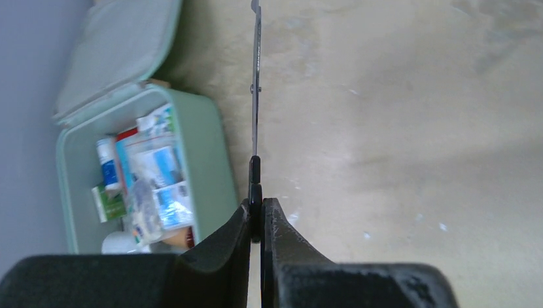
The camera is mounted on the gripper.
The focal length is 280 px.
> At what distance from the camera does the spot at x=366, y=185 appear, in centimeters? Answer in a sentence.
That's 29.0 centimetres.
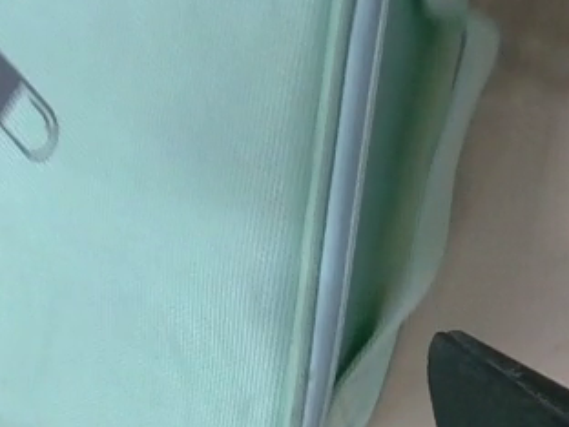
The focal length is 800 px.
> At what distance from the camera does the spot at x=524, y=396 appear, in centimeters? Answer in a sentence.
That's 11.0 centimetres.
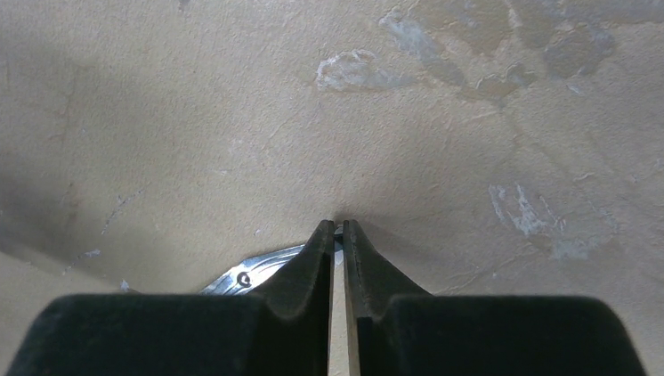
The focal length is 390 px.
> At what distance from the camera does the spot at x=48, y=111 appear, in centimeters? Answer in a sentence.
That's 16.1 centimetres.
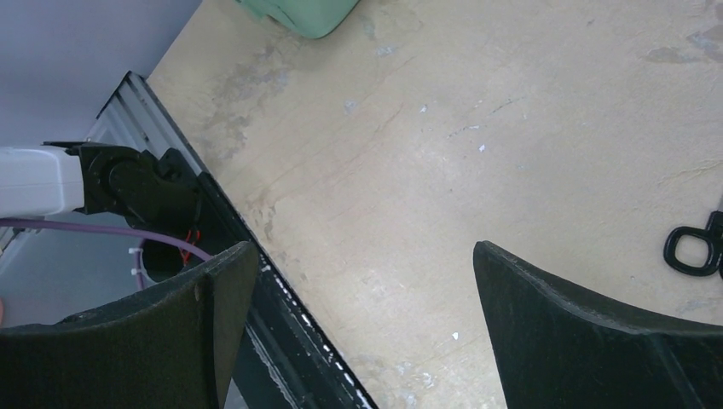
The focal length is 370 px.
> At what distance from the camera does the spot at x=424, y=235 appear, in centimeters? Answer in a sentence.
That's 34.0 centimetres.
